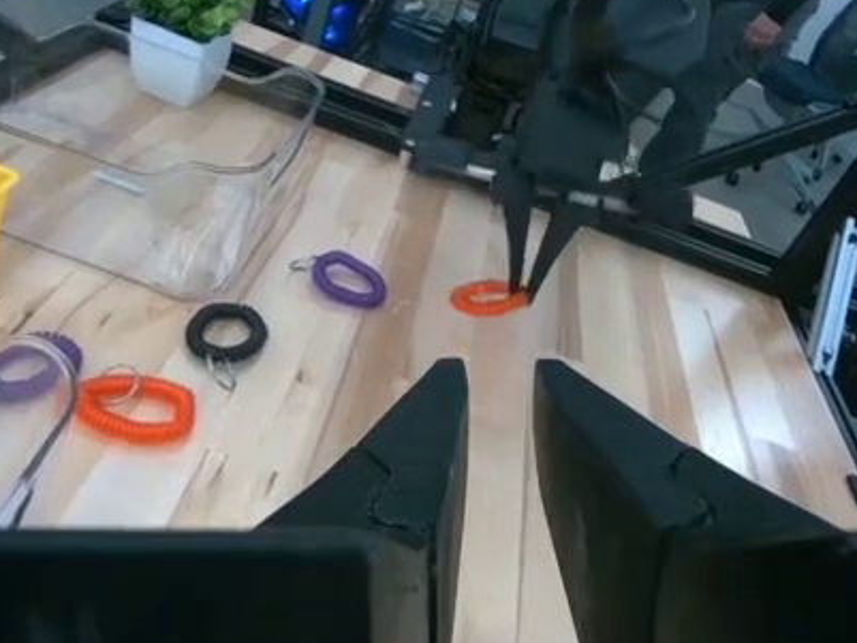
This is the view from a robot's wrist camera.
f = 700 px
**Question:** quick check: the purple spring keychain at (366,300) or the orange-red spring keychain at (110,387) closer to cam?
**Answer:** The orange-red spring keychain

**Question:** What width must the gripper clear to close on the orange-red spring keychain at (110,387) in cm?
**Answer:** 5.7 cm

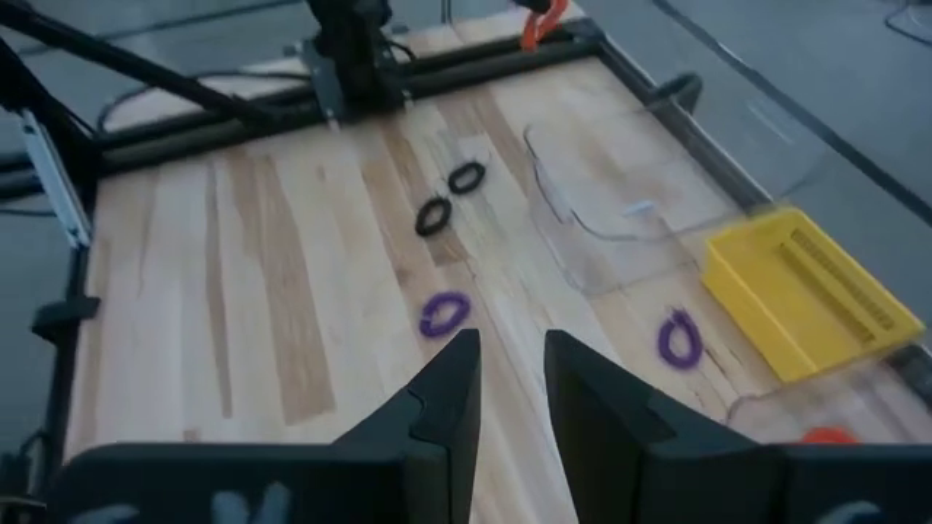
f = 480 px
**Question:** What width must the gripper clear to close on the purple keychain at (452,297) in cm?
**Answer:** 4.5 cm

